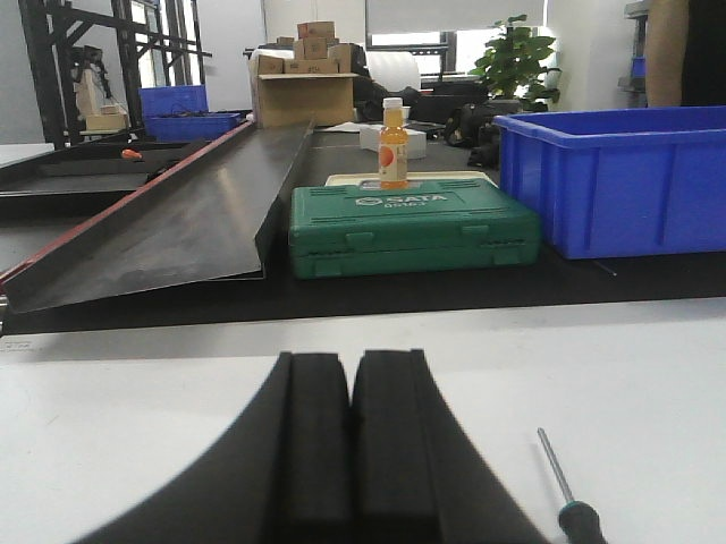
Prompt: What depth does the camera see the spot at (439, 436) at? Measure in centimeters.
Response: 8.7

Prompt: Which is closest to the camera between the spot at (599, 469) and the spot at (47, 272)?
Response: spot at (599, 469)

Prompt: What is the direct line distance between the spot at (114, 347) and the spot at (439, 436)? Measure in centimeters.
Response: 64.7

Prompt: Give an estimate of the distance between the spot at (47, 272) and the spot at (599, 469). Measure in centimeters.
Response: 65.6

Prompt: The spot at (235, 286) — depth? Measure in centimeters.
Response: 74.4

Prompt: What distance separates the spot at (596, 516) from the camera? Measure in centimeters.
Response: 36.8

